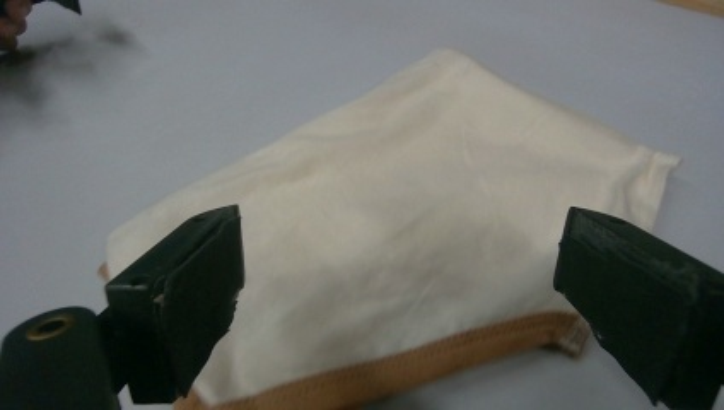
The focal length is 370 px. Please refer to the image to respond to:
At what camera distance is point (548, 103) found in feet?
0.720

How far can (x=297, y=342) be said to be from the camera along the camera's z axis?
0.483 ft

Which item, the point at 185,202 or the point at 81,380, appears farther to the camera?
the point at 185,202

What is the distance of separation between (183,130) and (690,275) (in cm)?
25.6

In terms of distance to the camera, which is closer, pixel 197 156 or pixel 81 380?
pixel 81 380

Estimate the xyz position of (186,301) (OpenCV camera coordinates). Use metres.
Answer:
(-0.032, 0.018, 0.068)

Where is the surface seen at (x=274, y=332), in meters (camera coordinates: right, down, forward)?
(-0.035, 0.052, 0.151)

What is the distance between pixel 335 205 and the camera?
187 mm

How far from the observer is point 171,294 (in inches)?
2.49

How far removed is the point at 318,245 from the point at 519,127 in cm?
13.1

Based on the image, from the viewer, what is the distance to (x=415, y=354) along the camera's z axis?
13.2 centimetres

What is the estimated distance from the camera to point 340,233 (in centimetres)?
17.7

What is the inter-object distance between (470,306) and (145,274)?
122 millimetres

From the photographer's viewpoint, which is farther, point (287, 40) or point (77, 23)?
point (77, 23)

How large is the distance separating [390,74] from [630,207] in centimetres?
16.3

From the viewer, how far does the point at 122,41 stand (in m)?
0.341

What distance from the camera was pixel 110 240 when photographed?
0.625ft

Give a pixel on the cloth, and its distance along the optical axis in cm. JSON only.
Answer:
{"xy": [410, 205], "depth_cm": 18.2}
